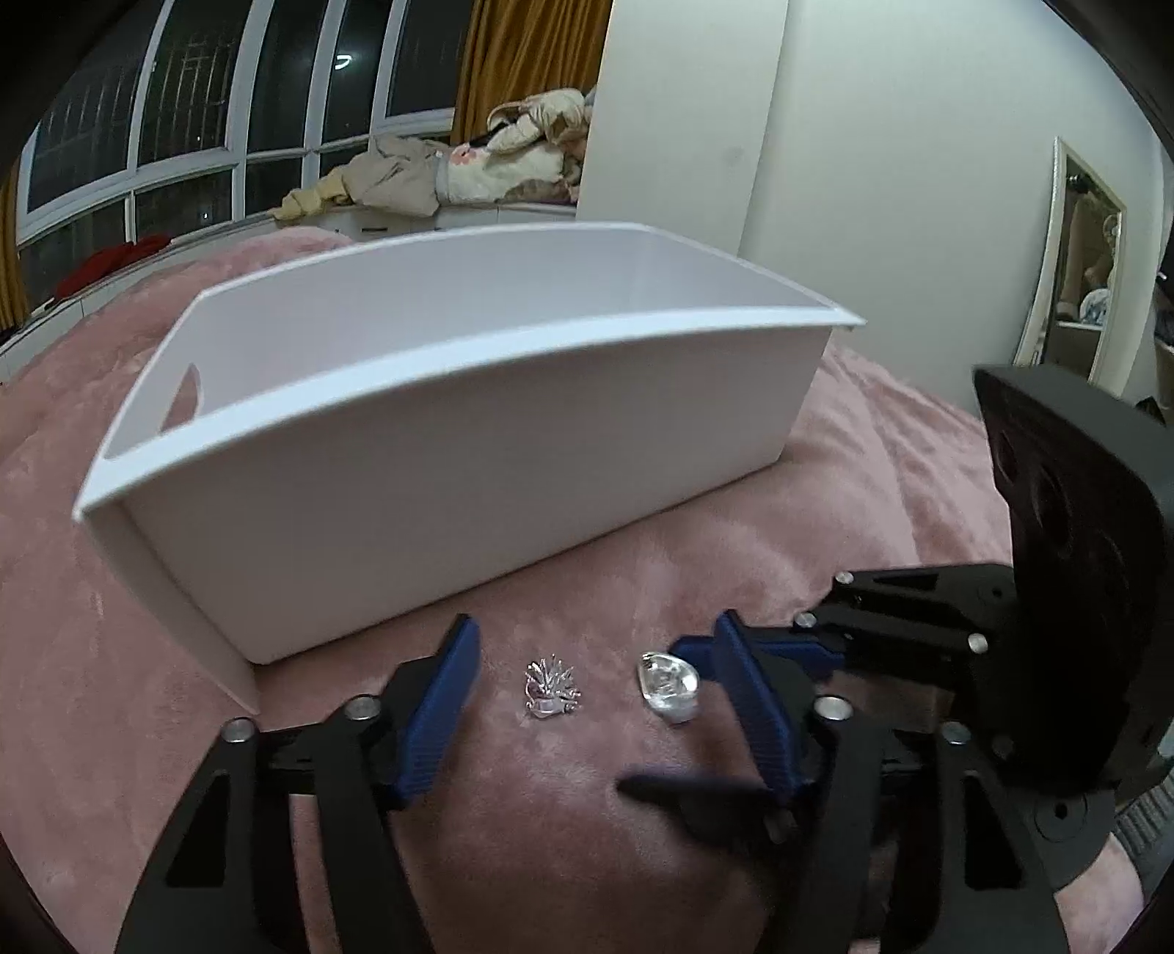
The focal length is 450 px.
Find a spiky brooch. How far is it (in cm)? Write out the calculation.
Location: (551, 686)
Endpoints: (523, 693), (574, 681)
Size in pixels = √((574 - 523)² + (693 - 681)²) = 52 px
Real size ≈ 1.6 cm
Distance = focal length · real size / size in pixels = 450 · 1.6 / 52 = 13.8 cm
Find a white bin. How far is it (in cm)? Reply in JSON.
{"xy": [456, 470], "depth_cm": 11.8}
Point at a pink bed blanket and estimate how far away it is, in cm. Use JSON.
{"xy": [843, 557], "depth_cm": 18.6}
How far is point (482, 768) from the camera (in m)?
0.109
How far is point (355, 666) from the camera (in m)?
0.129
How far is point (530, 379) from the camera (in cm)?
10.9
